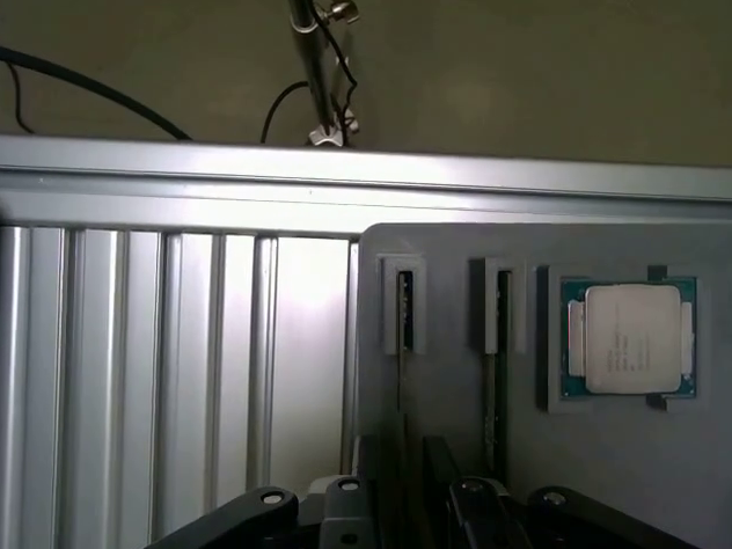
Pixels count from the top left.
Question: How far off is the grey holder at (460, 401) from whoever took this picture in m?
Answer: About 0.184 m.

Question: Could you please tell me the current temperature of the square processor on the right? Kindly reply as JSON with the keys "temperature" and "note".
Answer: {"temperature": null, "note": "The temperature of the processor cannot be told from the photo."}

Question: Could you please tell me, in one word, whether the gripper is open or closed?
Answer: Open

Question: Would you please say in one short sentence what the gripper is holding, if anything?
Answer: The gripper does not appear to be holding anything.

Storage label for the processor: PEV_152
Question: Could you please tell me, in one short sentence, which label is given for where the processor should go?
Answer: The processor should go to PEV_152.

